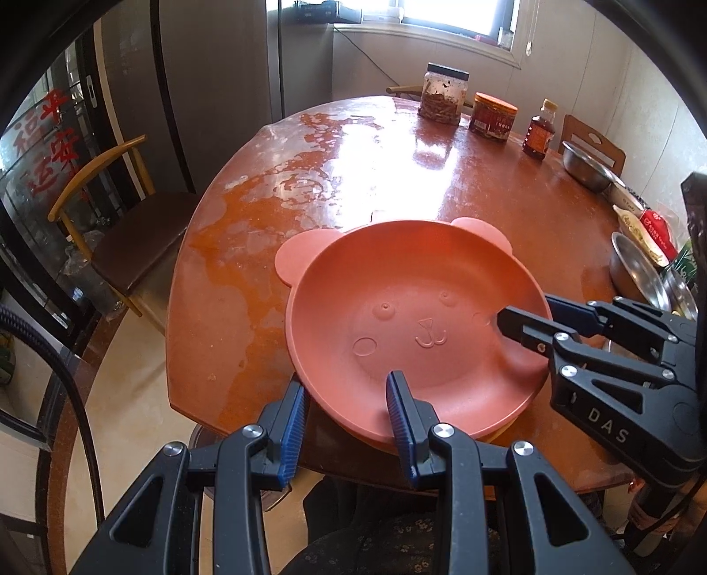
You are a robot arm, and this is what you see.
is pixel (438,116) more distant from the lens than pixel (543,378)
yes
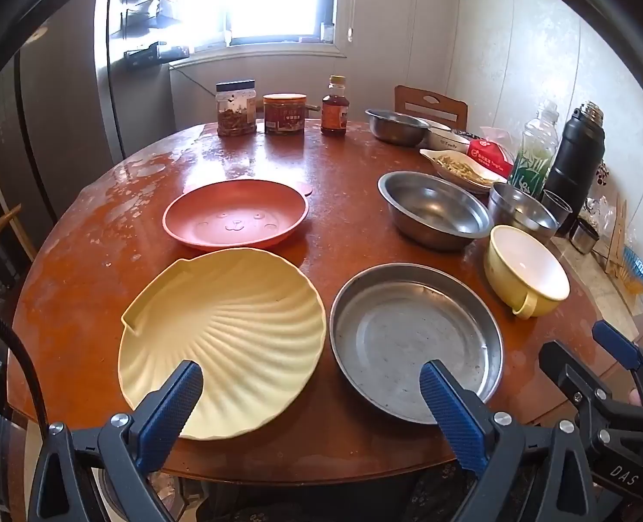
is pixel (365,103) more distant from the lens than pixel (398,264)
yes
